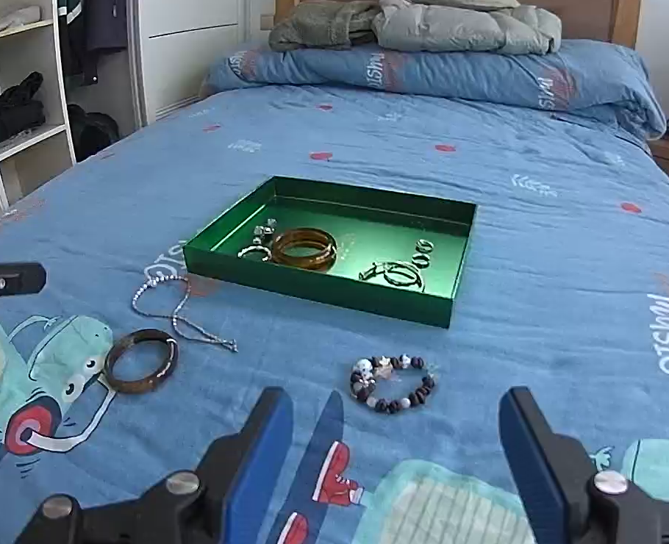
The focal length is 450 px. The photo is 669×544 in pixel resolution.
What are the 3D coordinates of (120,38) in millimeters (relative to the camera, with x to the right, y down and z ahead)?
(-833, -859, 1394)

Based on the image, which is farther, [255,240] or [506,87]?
[506,87]

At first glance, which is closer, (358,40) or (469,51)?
(469,51)

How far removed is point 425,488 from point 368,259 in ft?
0.96

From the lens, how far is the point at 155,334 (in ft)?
1.39

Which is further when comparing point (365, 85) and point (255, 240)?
point (365, 85)

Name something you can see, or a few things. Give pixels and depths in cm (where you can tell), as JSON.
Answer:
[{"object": "dark brown bangle", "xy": [140, 359]}, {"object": "silver chain necklace", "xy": [183, 314]}, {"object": "amber bangle", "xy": [304, 249]}, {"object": "beaded bracelet", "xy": [392, 384]}, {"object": "green tray", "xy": [323, 295], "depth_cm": 44.9}]

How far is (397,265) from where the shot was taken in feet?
1.65

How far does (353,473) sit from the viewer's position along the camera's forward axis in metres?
0.29

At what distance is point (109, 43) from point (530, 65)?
1459 mm

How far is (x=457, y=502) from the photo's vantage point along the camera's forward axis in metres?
0.27

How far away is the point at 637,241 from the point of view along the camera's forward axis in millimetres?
555

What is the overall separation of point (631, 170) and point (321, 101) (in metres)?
0.86

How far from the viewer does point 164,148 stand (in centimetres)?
96.0

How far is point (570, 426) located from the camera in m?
0.30

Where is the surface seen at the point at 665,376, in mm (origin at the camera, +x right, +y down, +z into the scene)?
(303, 98, 328)

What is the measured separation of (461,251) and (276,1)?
1.85 meters

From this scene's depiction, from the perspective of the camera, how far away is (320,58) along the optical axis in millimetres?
1415
